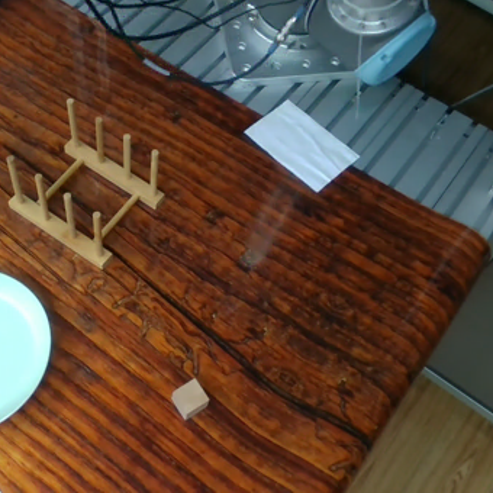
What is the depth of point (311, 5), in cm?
90.8
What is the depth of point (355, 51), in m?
0.875
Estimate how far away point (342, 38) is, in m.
0.869
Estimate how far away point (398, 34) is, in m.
0.836
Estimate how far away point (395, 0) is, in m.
0.784
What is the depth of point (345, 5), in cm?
81.7
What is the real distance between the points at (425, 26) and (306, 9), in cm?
15.9
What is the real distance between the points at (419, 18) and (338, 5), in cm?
10.4
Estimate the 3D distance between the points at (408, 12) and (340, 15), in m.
0.081
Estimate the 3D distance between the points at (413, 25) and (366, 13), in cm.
7.4
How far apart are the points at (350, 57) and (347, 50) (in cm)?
1.2
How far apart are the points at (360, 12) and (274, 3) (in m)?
0.185
